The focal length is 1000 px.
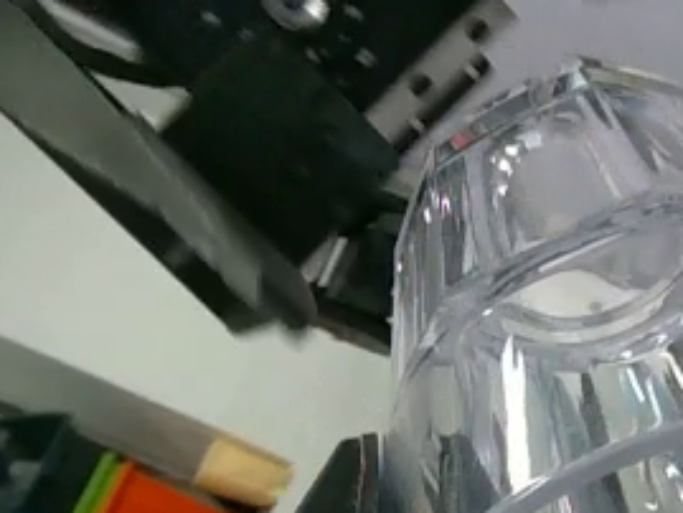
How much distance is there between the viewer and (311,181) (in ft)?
0.771

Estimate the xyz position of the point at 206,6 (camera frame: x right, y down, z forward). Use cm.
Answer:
(-3.2, -6.0, 24.7)

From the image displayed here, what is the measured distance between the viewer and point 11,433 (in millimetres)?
2333

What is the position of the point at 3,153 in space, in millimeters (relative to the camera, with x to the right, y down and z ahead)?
(-831, -252, 2554)

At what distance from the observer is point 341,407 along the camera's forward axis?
7.820 ft

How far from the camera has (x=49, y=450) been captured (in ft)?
7.350

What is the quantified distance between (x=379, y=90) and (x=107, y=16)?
0.067 meters

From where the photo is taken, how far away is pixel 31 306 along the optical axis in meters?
2.351

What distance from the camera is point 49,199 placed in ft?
8.242

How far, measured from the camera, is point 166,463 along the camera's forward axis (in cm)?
243.4

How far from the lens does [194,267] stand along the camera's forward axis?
0.622 feet

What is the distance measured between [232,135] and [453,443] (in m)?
0.143

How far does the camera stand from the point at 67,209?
8.220ft

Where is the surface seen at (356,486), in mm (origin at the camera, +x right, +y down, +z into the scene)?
(2, 28, 120)
